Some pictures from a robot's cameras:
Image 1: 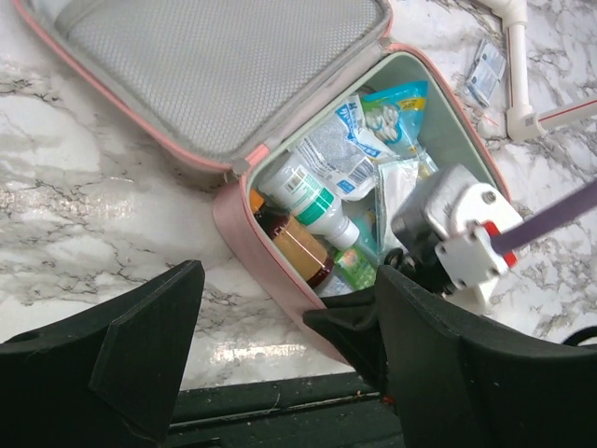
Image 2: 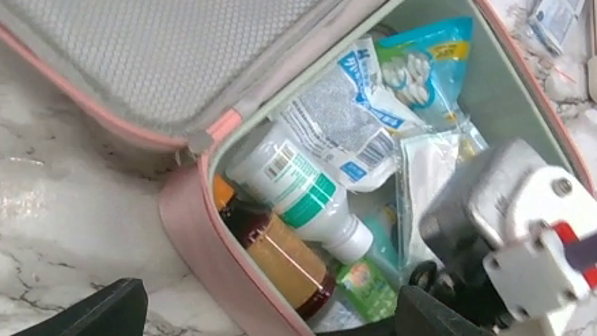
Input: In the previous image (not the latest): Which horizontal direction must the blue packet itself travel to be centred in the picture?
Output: left
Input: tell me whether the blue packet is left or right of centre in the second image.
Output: right
